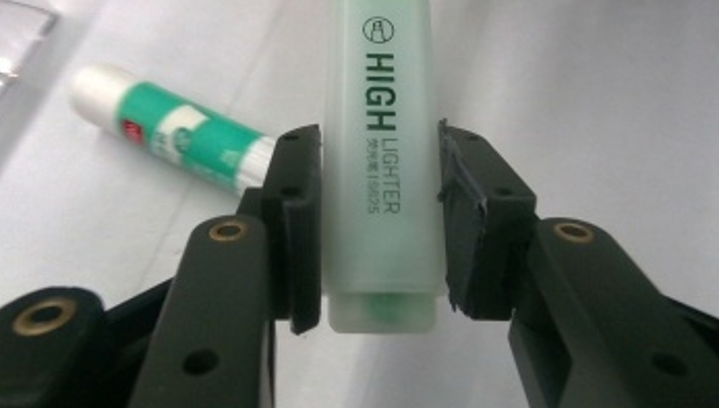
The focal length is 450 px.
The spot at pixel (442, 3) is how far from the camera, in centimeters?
20.7 centimeters

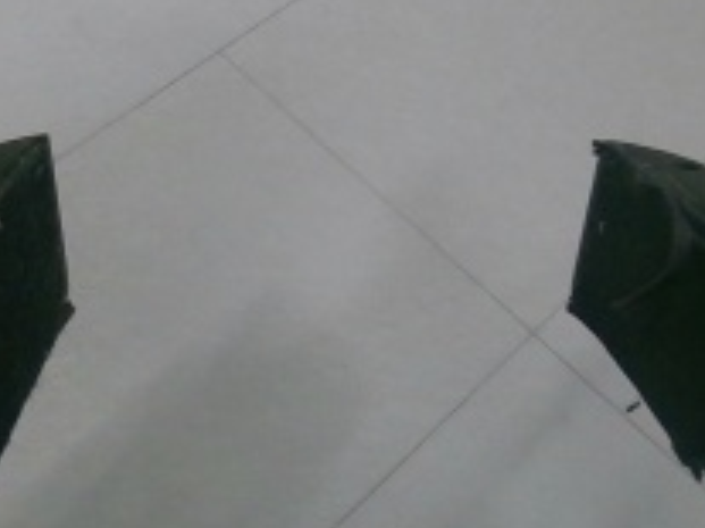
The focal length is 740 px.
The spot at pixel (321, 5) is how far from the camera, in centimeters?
17.7 centimeters

